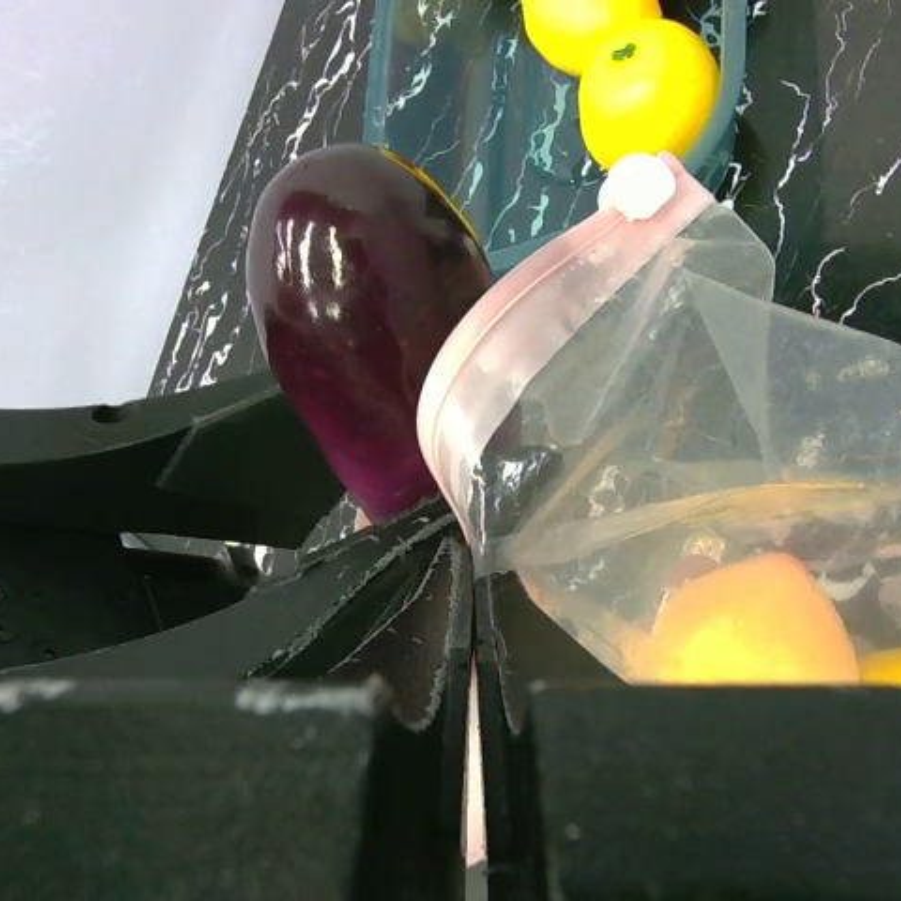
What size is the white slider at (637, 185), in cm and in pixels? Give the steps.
Real size ≈ 1.4 cm
Opposite edges: (608, 174), (669, 198)
Size in the image = sqrt((669 - 608)^2 + (198 - 174)^2) = 66 px
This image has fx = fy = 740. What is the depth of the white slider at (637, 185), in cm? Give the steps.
Depth = focal length * real size / size in the image = 740 * 1.4 / 66 = 15.7 cm
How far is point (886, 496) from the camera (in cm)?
29.9
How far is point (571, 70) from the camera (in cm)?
43.5
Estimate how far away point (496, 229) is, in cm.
51.2
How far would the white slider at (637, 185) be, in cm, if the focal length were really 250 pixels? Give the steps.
Depth = focal length * real size / size in the image = 250 * 1.4 / 66 = 5.3 cm
